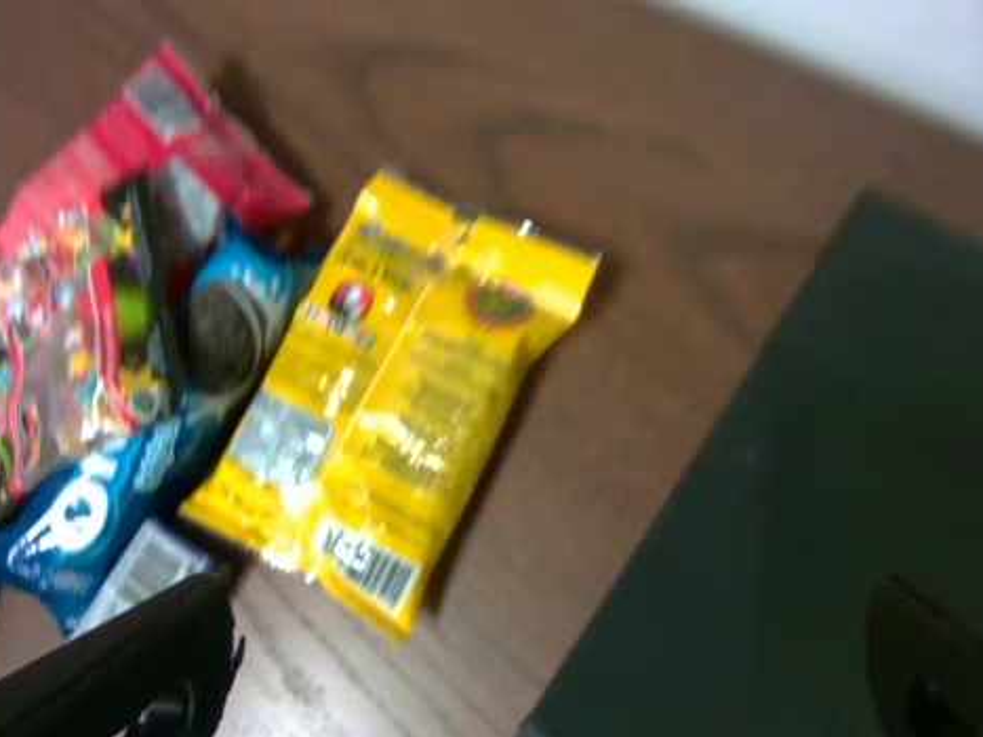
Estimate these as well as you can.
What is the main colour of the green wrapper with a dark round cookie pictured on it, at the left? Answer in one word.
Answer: Blue
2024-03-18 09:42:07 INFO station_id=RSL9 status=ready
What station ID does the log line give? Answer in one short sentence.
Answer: The station ID is RSL9.
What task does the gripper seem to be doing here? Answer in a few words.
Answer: Picking up or sorting packaged snacks
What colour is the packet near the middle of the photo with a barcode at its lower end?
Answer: Bright yellow
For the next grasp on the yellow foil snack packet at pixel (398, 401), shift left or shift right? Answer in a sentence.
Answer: It's left for the yellow foil snack packet at pixel (398, 401).
